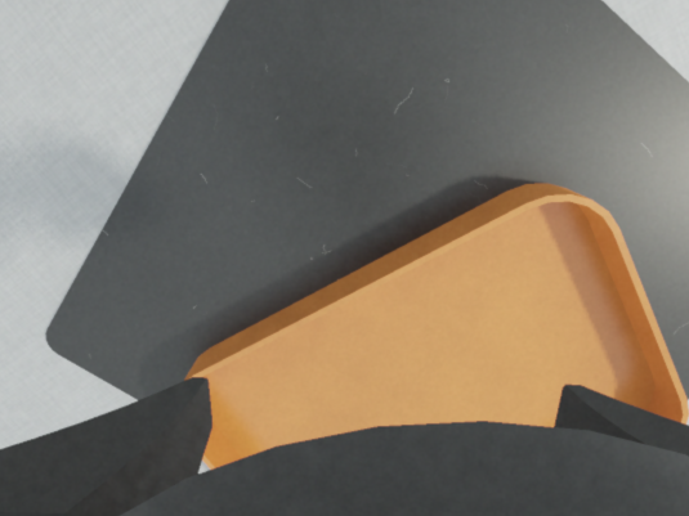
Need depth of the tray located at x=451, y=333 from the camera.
Maybe 22.8 cm.
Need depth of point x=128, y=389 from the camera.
Maybe 25.0 cm.
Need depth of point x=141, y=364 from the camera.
Maybe 24.4 cm.
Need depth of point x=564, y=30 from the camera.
Maybe 18.1 cm.
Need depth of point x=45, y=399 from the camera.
Maybe 25.5 cm.
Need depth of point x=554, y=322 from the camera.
Maybe 22.4 cm.
